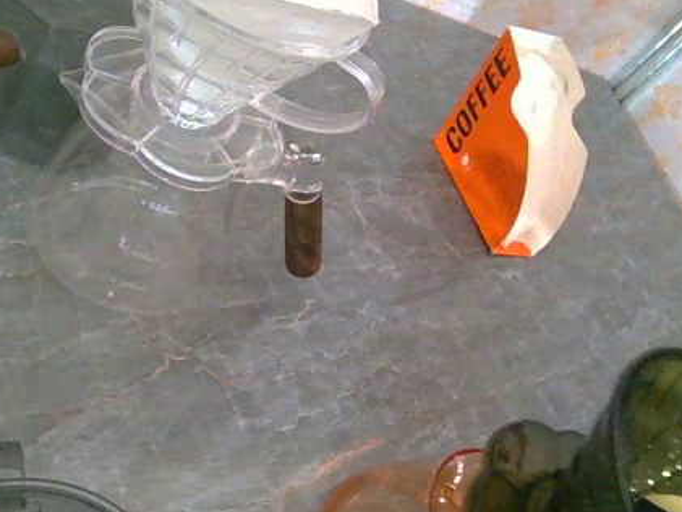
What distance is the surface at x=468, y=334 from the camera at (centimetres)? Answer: 47.3cm
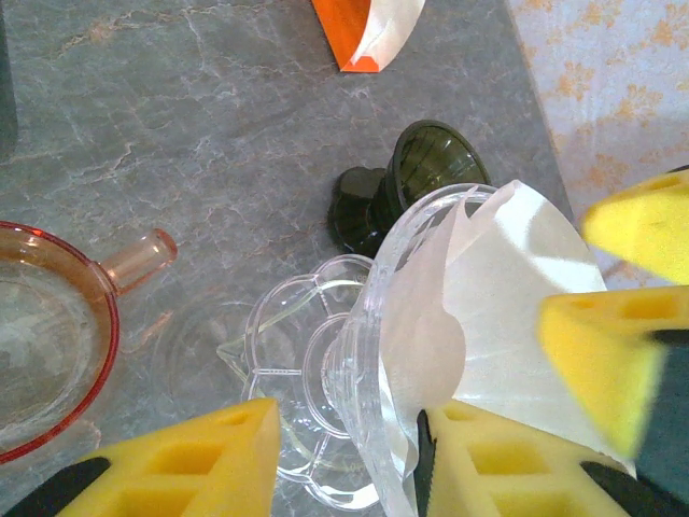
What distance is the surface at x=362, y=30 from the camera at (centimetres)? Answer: 33.2cm
